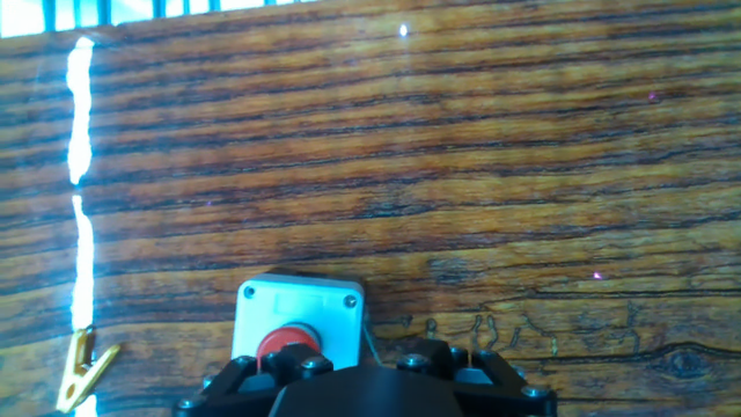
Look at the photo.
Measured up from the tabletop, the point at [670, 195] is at 0mm.
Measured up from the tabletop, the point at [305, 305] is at 69mm.
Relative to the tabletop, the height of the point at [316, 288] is 68mm.
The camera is 366mm above the tabletop.
